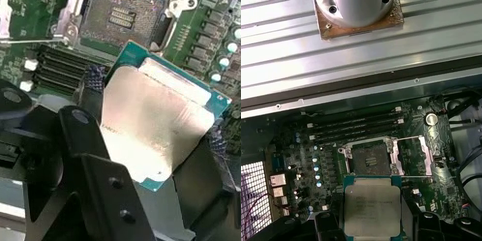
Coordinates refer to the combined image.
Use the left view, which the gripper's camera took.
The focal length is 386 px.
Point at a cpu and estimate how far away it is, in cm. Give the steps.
Position in the image: (149, 136)
Endpoints: (103, 91), (195, 147)
Size in pixels = √((195 − 103)² + (147 − 91)²) = 108 px
Real size ≈ 4.0 cm
Depth = focal length × real size / size in pixels = 386 × 4.0 / 108 = 14.3 cm
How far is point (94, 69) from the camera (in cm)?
14.4
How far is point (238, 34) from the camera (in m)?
0.303
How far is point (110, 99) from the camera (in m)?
0.139
